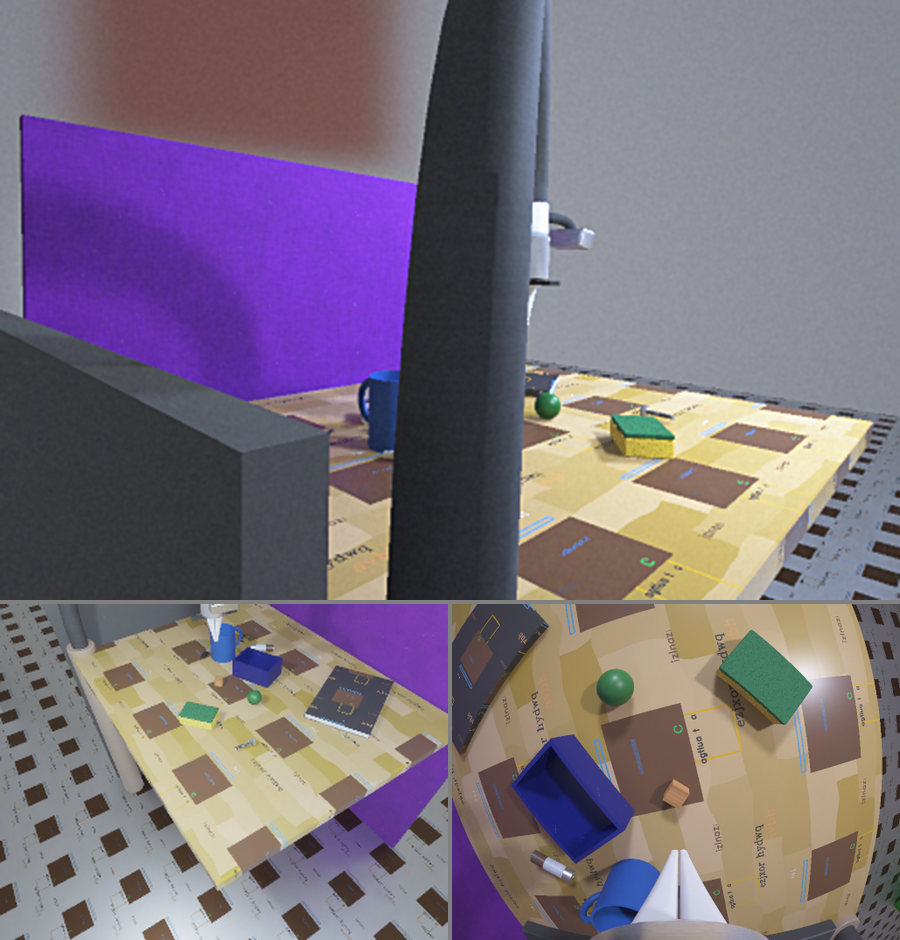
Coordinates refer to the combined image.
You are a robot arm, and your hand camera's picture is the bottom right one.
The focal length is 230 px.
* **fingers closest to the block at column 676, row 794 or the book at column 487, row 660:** block
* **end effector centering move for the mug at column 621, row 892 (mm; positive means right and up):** -62, -102
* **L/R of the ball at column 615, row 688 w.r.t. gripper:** left
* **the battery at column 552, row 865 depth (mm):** 275
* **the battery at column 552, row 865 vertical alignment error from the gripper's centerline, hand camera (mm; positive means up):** -119
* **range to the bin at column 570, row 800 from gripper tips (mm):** 195
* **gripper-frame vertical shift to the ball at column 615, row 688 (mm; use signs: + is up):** +109
